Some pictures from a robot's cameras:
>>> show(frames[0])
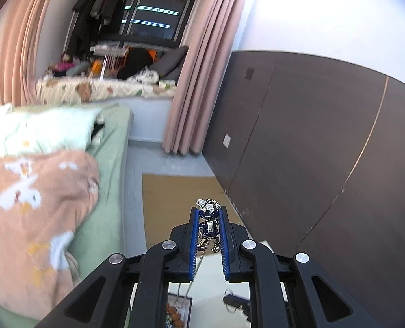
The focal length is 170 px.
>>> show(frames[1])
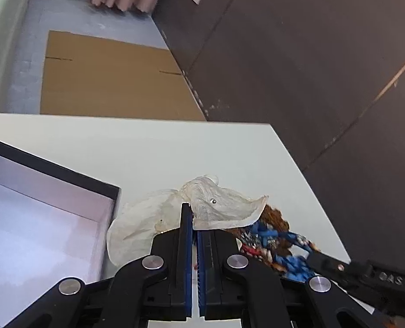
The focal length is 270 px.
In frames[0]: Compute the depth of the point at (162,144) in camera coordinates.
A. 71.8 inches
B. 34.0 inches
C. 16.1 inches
A. 71.8 inches
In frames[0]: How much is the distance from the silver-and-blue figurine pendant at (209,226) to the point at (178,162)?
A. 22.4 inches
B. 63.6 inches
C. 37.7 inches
B. 63.6 inches
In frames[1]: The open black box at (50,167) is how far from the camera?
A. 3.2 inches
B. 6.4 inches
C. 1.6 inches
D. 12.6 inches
B. 6.4 inches
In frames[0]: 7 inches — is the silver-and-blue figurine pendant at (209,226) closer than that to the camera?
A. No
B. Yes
B. Yes
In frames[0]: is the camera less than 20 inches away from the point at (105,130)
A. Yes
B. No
B. No
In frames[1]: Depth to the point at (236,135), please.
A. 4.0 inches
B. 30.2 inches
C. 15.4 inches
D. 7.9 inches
C. 15.4 inches
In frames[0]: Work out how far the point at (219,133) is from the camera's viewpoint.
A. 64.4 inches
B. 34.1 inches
A. 64.4 inches
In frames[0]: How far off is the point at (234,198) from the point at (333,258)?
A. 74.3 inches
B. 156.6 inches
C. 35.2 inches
C. 35.2 inches
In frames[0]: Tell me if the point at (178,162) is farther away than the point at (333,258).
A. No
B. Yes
B. Yes
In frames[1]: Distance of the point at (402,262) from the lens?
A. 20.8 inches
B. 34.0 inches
A. 20.8 inches
